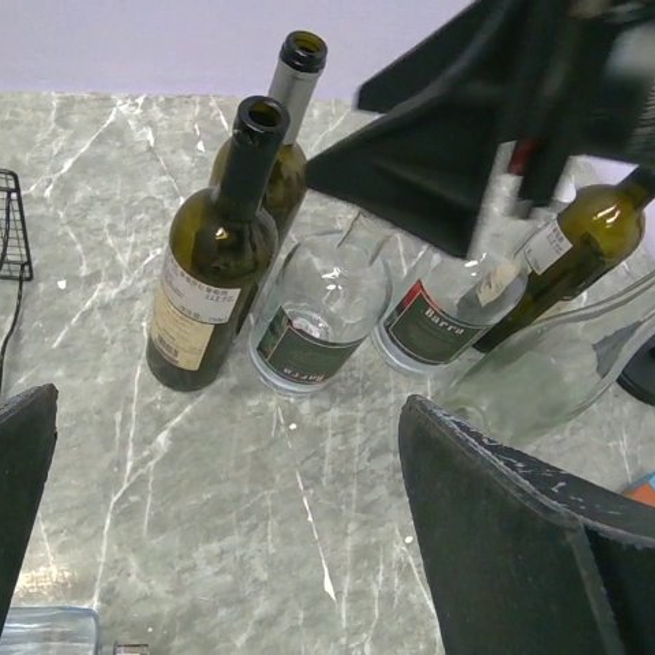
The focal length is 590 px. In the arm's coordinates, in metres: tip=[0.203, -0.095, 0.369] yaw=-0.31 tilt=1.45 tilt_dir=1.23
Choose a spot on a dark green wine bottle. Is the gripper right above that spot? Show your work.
Dark green wine bottle: pixel (214, 258)
Where the gripper would land: (119, 598)
Error right in the picture ≈ 0.025 m
Error up in the picture ≈ 0.179 m
Picture right, in the arm's axes = (cos(yaw), sin(yaw)) = (cos(-0.31), sin(-0.31)) = (0.952, -0.305)
Picture up, in the arm's axes = (-sin(yaw), cos(yaw)) = (0.305, 0.952)
Move = error right · picture right + error up · picture up = 0.025 · (0.952, -0.305) + 0.179 · (0.305, 0.952) = (0.078, 0.163) m
Target = tip + move = (0.203, -0.095) + (0.078, 0.163) = (0.281, 0.068) m
Length of the move = √(0.078² + 0.163²) = 0.181 m
Lined up (within 0.02 m)? 0.181 ≥ 0.02, so no
